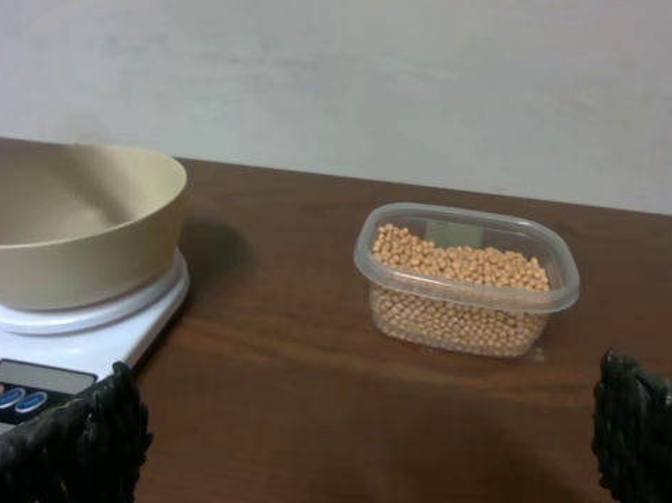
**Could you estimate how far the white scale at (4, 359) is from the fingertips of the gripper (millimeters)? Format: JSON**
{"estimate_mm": 296}

